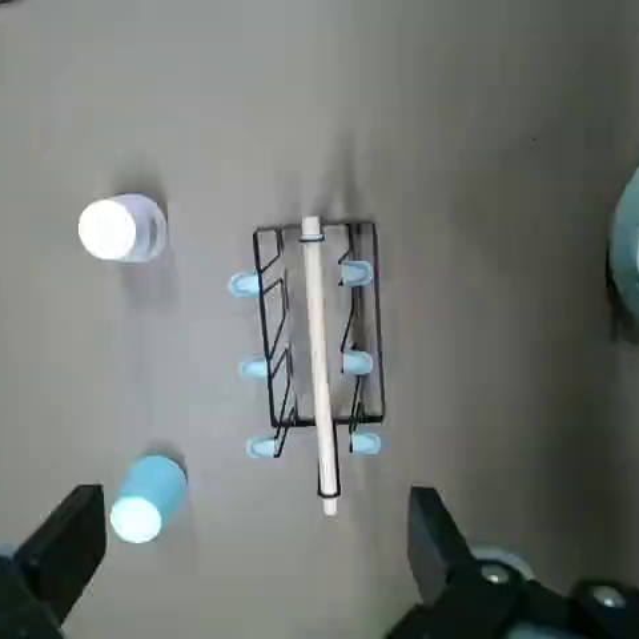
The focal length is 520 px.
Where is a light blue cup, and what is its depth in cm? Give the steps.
Location: (153, 491)
Edges: (129, 541), (169, 460)
Apparent span = √((169 - 129)² + (541 - 460)²) = 90 px
Actual span ≈ 9.9 cm
Distance from the camera = focal length · actual span / apparent span = 520 · 9.9 / 90 = 57.2 cm
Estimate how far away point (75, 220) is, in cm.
57.9
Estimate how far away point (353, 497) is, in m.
0.63
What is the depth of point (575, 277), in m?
0.56
